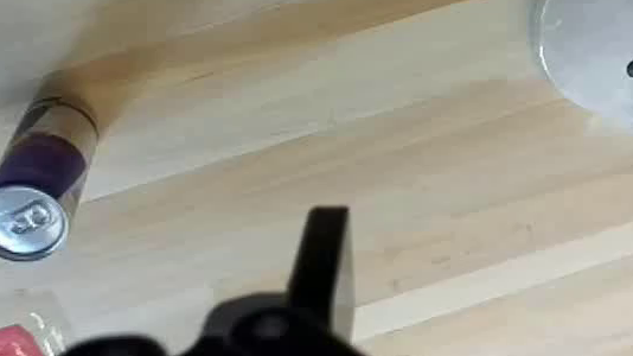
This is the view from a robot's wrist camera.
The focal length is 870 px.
1. Which is closest to the camera between pixel (240, 120) and pixel (555, 343)?
A) pixel (240, 120)
B) pixel (555, 343)
A
2. Which is closest to the camera between pixel (197, 285) and pixel (44, 133)?
A) pixel (44, 133)
B) pixel (197, 285)
A
3. Which is closest to the camera between pixel (274, 339) and pixel (395, 218)?
A) pixel (395, 218)
B) pixel (274, 339)
B
4. Camera-to-pixel (490, 351) range?
A) 77.1 cm
B) 140.7 cm
C) 257.0 cm
A
5. Measure pixel (197, 285) to pixel (555, 343), straight line.
A) 51.4 cm
B) 12.7 cm
C) 20.2 cm
D) 32.2 cm
D
6. How far is pixel (490, 351) located from pixel (240, 120)?
A) 21.5 cm
B) 31.4 cm
B
